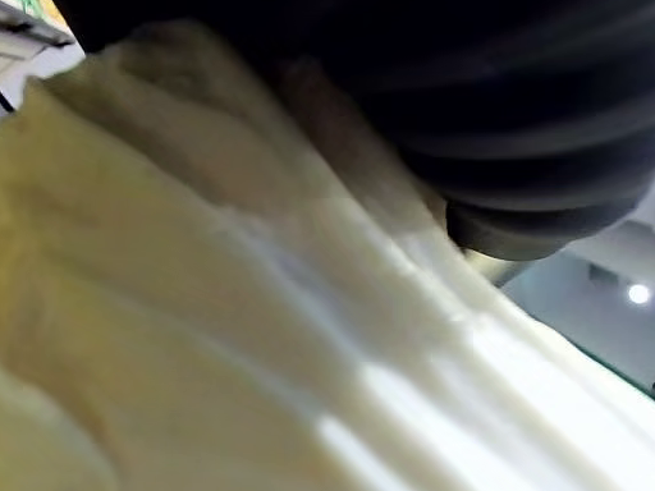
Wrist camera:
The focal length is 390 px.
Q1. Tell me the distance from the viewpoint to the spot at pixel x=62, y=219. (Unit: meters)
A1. I'd say 0.067 meters.

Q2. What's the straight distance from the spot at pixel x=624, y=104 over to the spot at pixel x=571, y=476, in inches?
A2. My estimate is 2.6 inches.

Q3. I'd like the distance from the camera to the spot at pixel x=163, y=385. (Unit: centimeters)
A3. Close to 5.9 centimeters.

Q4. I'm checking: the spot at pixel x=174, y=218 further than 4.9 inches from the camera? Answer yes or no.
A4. no

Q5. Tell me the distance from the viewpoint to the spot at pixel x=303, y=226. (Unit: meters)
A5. It's 0.067 meters away.

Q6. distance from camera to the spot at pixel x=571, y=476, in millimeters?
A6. About 71 millimeters from the camera.

